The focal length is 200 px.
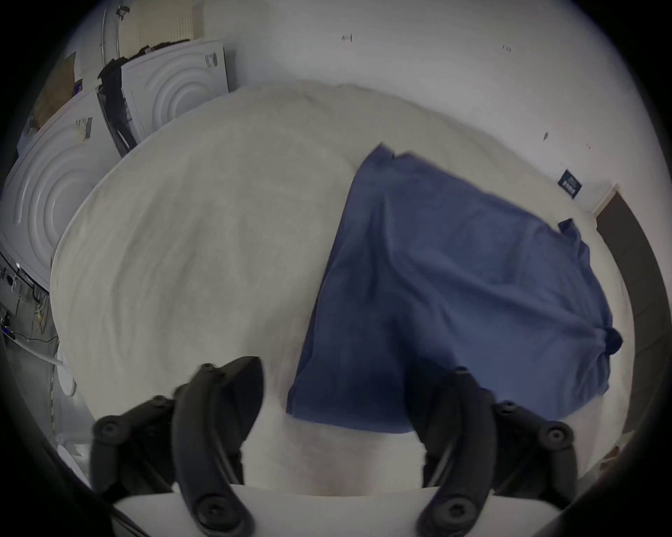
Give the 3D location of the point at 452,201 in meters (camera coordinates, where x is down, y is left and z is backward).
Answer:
(-0.084, -0.143, -0.210)

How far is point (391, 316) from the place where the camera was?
0.135 meters

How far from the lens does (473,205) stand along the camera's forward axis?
21.7cm

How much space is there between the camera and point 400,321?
132mm

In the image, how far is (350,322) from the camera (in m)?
0.135

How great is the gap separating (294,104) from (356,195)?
39.9 centimetres

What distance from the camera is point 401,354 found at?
0.125m

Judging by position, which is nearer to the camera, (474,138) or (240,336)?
(240,336)

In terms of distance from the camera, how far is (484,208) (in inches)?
8.61

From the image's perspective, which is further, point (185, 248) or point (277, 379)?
point (185, 248)

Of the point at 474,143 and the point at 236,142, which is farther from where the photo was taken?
the point at 474,143

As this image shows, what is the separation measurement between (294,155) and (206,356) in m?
0.252

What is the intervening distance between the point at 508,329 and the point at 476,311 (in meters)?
0.048

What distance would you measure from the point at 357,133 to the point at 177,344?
1.232 feet

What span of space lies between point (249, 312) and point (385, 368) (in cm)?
10.4

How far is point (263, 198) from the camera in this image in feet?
0.633

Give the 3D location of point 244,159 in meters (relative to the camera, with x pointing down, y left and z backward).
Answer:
(-0.153, 0.127, -0.231)

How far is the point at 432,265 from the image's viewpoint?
0.503ft

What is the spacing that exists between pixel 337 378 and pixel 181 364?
117 millimetres

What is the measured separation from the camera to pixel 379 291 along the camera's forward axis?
0.145 meters

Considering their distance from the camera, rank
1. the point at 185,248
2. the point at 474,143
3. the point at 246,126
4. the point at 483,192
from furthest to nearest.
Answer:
the point at 474,143 → the point at 246,126 → the point at 483,192 → the point at 185,248

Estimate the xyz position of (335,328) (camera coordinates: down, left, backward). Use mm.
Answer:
(40, 1, -132)

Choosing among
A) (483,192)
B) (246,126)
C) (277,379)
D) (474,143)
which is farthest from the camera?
(474,143)
